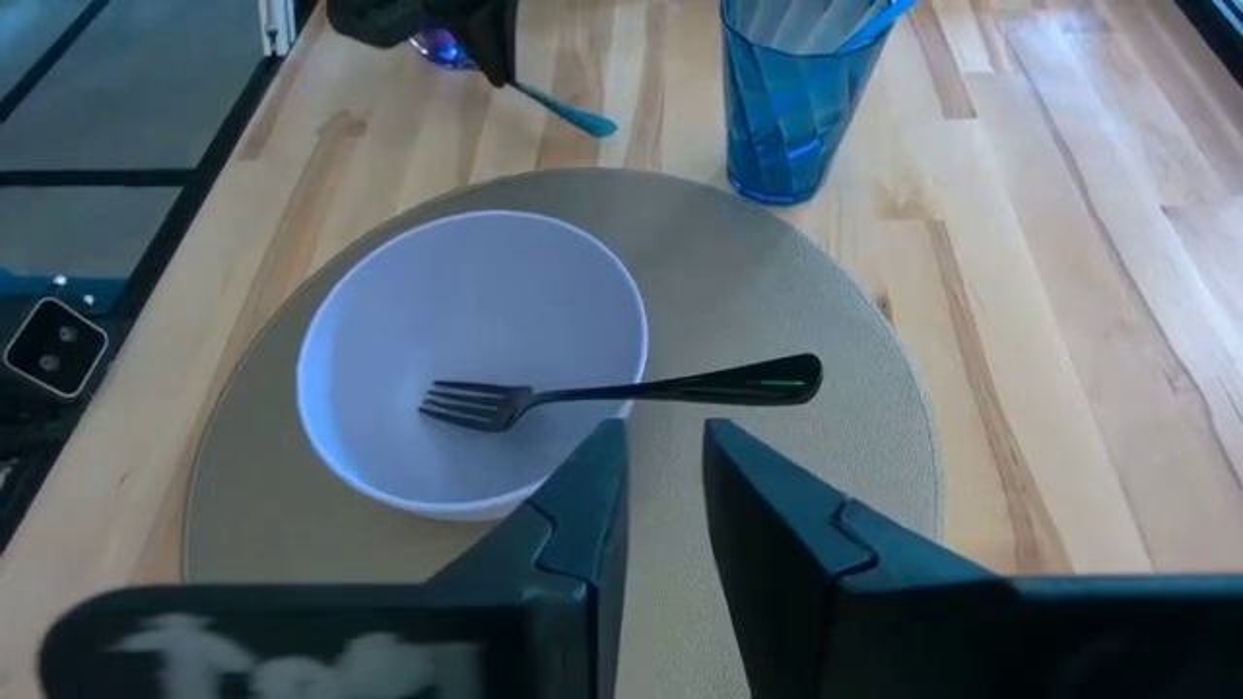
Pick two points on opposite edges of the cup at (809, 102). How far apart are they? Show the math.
True size ≈ 7.1 cm
Edges: (725, 102), (857, 102)
Size in pixels = 857 - 725 = 132 px
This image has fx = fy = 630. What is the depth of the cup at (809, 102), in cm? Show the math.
Depth = focal length * true size / size in pixels = 630 * 7.1 / 132 = 33.9 cm
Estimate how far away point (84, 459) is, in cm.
33.3
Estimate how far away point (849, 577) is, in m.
0.059
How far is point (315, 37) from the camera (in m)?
0.539
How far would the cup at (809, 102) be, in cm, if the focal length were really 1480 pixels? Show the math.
Depth = focal length * true size / size in pixels = 1480 * 7.1 / 132 = 79.6 cm
